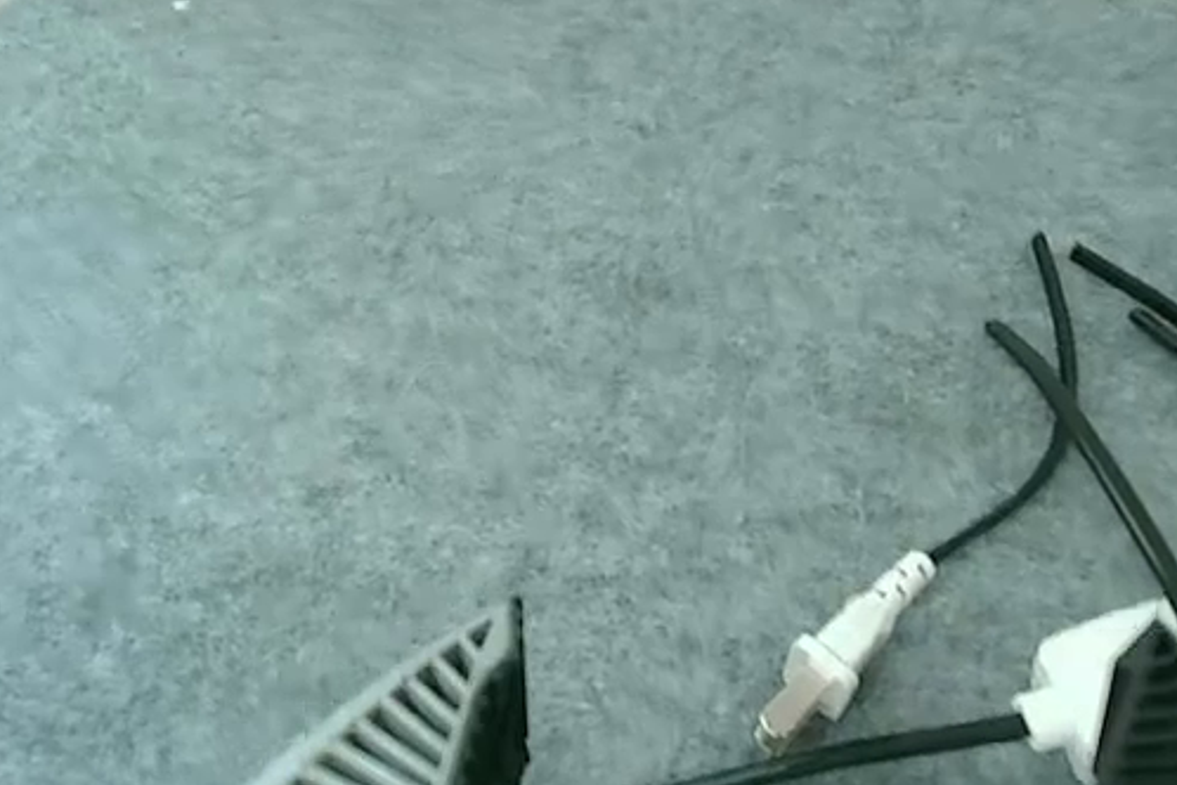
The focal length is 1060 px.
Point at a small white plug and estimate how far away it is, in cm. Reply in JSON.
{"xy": [826, 663], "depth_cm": 21.7}
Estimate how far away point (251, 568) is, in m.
0.256
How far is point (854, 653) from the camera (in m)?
0.221
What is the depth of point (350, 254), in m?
0.311
